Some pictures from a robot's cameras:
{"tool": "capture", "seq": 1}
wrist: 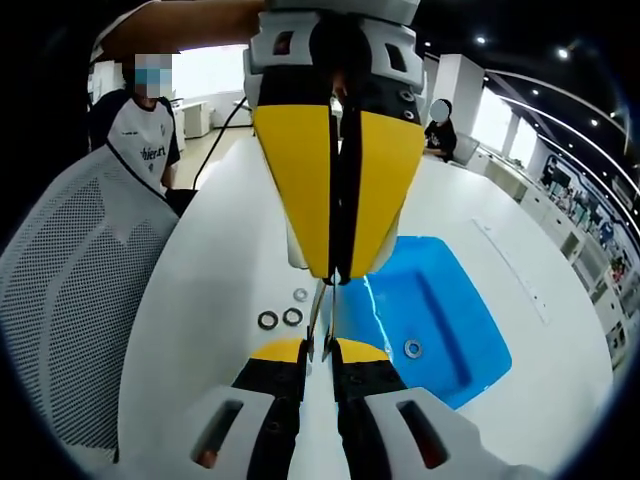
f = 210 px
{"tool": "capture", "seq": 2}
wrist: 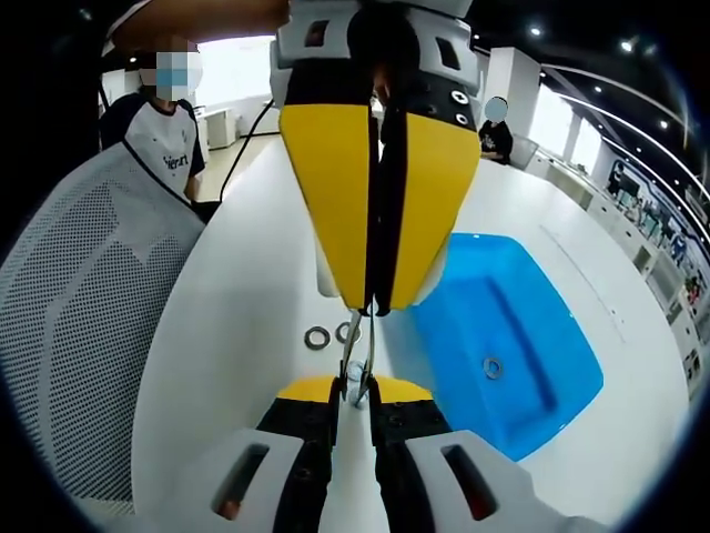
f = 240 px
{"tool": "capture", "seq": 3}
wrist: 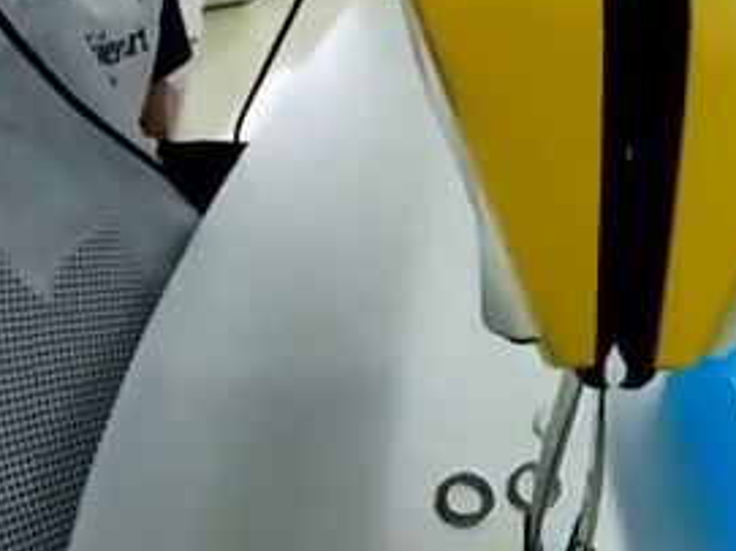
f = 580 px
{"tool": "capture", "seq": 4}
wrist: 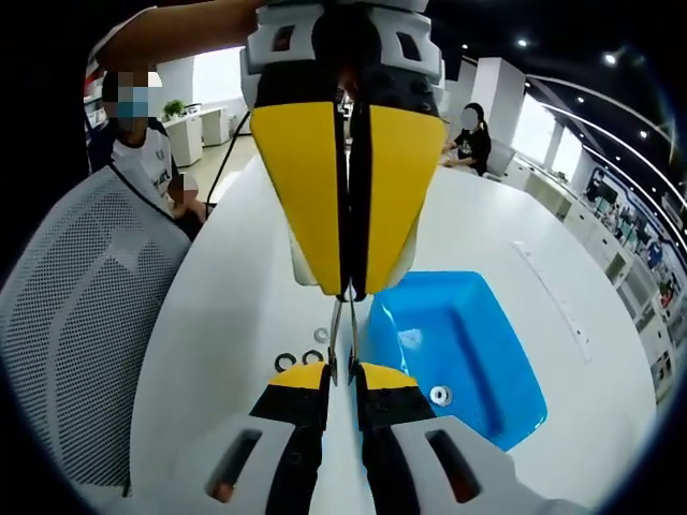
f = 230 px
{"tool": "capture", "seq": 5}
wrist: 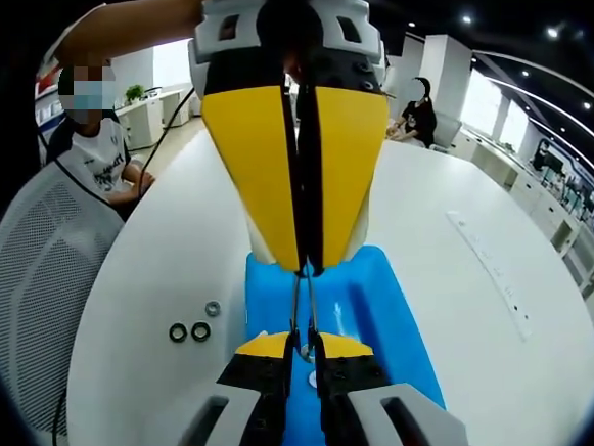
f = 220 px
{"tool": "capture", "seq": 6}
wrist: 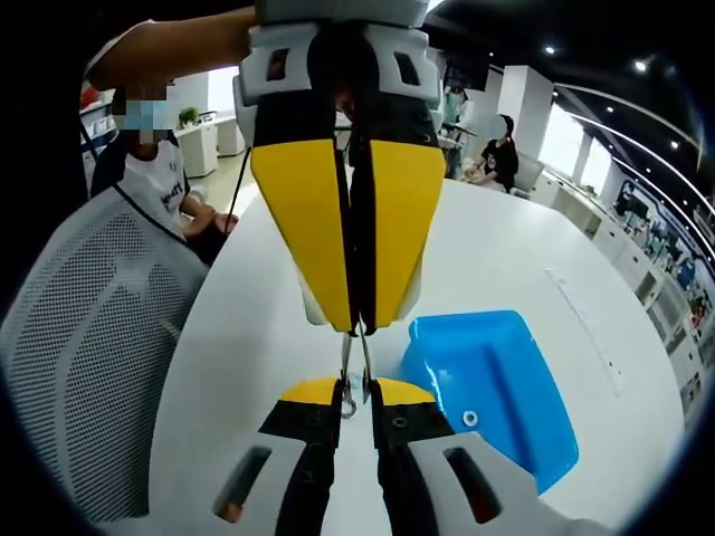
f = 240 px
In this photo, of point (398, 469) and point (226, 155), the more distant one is point (226, 155).
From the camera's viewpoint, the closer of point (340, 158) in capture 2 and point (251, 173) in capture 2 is point (340, 158) in capture 2.
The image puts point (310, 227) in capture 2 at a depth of 262 millimetres.
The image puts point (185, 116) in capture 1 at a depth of 2679 millimetres.
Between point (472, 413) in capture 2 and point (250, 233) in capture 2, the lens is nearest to point (472, 413) in capture 2.
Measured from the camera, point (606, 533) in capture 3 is 152 millimetres away.
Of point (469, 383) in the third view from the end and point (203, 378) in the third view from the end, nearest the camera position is point (203, 378) in the third view from the end.
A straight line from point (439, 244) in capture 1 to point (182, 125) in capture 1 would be 3797 millimetres long.
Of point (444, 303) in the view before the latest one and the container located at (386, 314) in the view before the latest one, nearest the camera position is the container located at (386, 314) in the view before the latest one.
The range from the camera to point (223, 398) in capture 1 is 48 millimetres.
